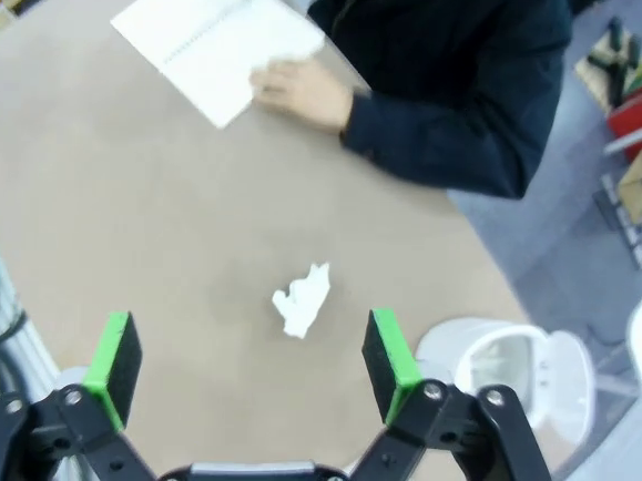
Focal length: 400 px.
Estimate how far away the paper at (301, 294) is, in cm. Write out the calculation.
True size ≈ 8.2 cm
Endpoints: (285, 322), (318, 266)
Size in the image = √((318 − 285)² + (322 − 266)²) = 65 px
Depth = focal length × true size ÷ size in the image = 400 × 8.2 ÷ 65 = 50.5 cm
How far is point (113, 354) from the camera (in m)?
0.109
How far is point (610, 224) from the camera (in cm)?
146.4
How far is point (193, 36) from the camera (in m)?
0.555
